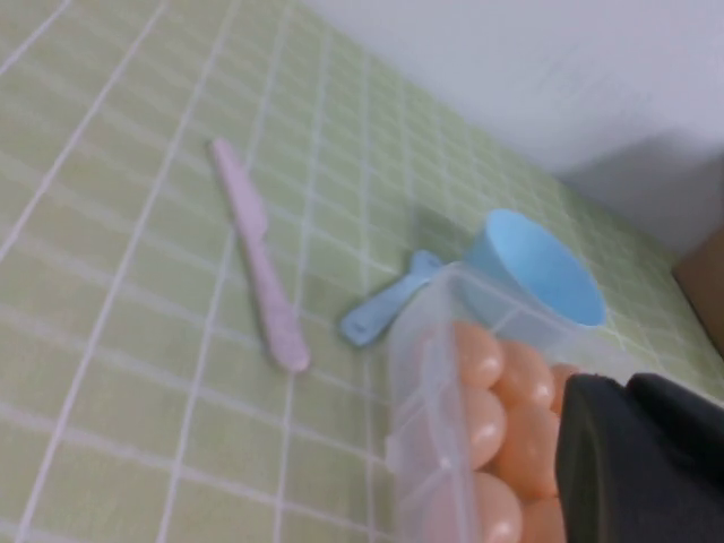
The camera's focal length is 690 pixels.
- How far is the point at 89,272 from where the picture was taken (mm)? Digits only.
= 299
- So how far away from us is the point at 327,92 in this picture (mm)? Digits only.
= 576
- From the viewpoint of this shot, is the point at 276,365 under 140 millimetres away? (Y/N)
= N
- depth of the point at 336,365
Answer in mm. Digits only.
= 351
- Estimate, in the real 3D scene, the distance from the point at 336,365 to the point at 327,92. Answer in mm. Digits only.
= 302
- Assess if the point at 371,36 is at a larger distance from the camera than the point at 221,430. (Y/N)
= Y
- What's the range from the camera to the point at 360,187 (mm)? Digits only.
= 494
